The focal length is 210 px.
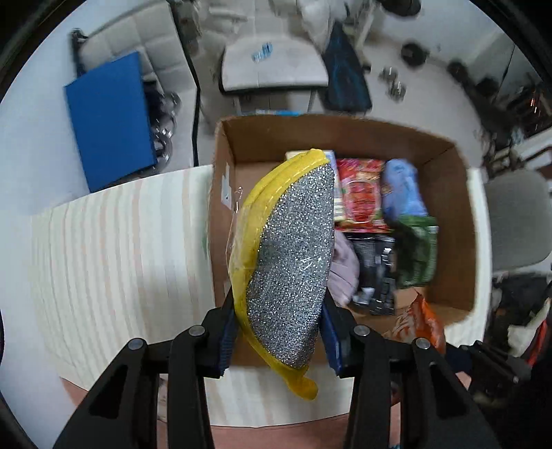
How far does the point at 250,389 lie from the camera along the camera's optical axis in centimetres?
27.3

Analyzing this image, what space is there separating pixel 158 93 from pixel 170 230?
0.651 m

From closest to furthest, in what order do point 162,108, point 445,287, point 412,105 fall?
point 445,287, point 162,108, point 412,105

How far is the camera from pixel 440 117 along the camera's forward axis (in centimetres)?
112.4

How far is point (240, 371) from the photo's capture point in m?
0.275

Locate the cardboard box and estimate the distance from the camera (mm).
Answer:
[445, 165], 236 mm

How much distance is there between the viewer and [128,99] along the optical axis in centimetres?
42.9

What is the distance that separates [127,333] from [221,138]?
0.341 m

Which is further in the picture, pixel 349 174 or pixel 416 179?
pixel 416 179

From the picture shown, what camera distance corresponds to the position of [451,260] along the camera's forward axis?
24.3 centimetres

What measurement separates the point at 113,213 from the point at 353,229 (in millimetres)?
377

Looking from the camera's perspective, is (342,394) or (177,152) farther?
(177,152)

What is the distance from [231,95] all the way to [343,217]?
68.7 cm

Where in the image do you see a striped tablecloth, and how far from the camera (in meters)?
[120, 248], 0.278 meters

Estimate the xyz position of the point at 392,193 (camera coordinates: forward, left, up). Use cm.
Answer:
(27.2, -16.8, 6.0)

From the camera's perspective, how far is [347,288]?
0.806ft

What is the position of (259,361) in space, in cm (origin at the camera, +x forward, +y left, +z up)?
(18.5, 1.8, -12.6)

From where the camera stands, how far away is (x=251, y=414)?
269mm

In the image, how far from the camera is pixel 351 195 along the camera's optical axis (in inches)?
10.44
